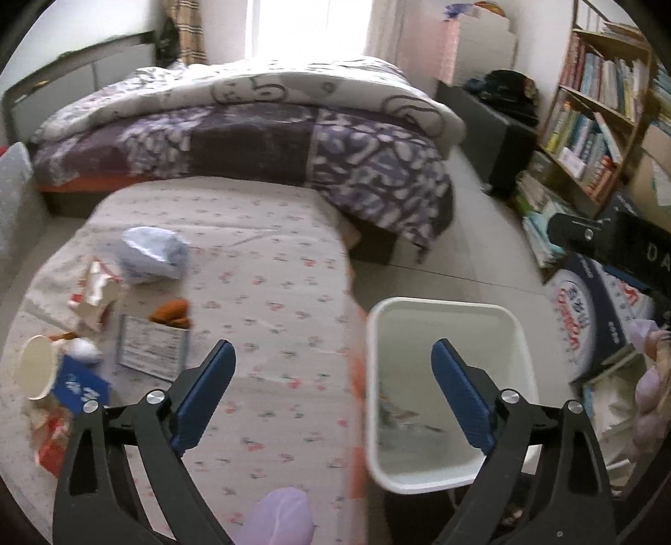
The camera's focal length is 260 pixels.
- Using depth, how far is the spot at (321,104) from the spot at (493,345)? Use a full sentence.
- Measured in 3D, the distance from the spot at (321,104) to the spot at (493,345) is 57.5 cm.
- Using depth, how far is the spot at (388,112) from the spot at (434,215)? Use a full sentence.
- Measured in 3D, the distance from the spot at (388,112) to the spot at (434,215) is 24.6 cm.
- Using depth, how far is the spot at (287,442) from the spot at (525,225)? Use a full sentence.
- Measured in 3D, the distance from the spot at (287,442) to the spot at (525,225) is 103.8 cm.
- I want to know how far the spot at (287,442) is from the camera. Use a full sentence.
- In this image, the depth of the spot at (287,442) is roughly 19.3 cm.
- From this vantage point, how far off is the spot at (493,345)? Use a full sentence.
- The photo places the spot at (493,345) at a depth of 33.2 cm.
